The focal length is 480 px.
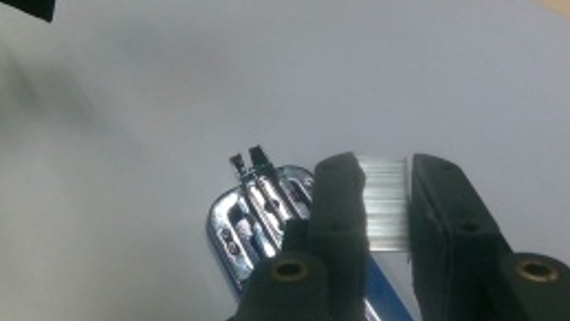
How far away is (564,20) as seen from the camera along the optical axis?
29.8cm

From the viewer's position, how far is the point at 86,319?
0.214 meters

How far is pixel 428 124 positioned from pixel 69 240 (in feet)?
0.628

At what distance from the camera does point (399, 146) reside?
0.818ft

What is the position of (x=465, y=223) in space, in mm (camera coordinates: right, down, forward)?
(29, 10, 74)

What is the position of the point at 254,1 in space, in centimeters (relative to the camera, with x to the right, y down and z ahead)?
(-2.2, -11.9, 36.1)

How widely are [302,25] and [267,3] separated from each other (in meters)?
0.041

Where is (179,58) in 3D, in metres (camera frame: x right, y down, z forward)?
(-0.069, -0.068, 0.328)

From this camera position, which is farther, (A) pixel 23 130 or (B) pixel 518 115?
(A) pixel 23 130

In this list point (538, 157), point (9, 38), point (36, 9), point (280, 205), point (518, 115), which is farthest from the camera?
point (9, 38)

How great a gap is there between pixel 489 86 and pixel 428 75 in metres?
0.037

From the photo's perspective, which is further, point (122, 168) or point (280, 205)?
point (122, 168)

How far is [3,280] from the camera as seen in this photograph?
234 millimetres

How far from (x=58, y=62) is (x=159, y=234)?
174 millimetres

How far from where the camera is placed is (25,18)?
1.272 feet

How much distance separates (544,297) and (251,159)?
155 mm

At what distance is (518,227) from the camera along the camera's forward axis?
0.208m

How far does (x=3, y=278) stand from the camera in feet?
0.771

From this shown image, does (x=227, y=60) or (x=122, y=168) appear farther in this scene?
(x=227, y=60)

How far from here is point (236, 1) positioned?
0.364 metres

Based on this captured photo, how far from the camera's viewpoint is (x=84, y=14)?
1.250ft

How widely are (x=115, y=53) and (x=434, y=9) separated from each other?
0.222 meters

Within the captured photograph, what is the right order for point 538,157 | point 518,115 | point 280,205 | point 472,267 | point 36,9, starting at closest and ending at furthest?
point 472,267
point 280,205
point 538,157
point 518,115
point 36,9
